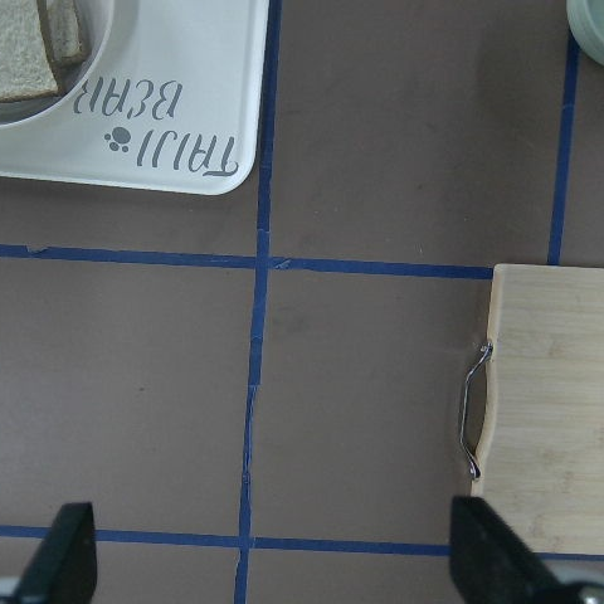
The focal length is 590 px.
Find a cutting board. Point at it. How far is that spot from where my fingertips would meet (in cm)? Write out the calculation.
Where the fingertips would meet: at (268, 512), depth ~ 16.0 cm
Cutting board: at (551, 449), depth ~ 47.6 cm
Forward = object depth - fingertip depth = 47.6 - 16.0 = 31.6 cm
Right of the fingertips ~ 25.4 cm
Down from the fingertips ~ 6.3 cm
Straight-line distance = sqrt(forward**2 + right**2 + down**2) = sqrt(31.6**2 + 25.4**2 + 6.3**2) = 41.0 cm
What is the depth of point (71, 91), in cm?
45.0
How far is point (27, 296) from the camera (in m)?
0.47
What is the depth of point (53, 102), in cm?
45.5
